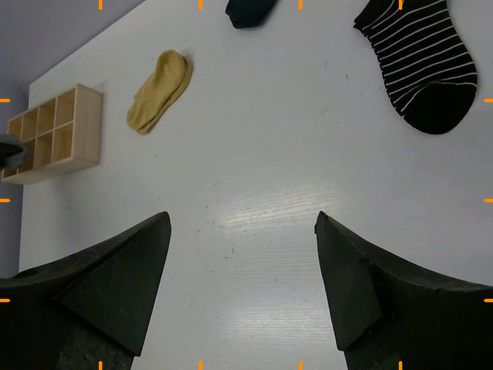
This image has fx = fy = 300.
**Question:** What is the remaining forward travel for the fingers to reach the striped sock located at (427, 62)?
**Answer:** About 226 mm, forward only.

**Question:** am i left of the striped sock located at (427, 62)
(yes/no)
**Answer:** Yes.

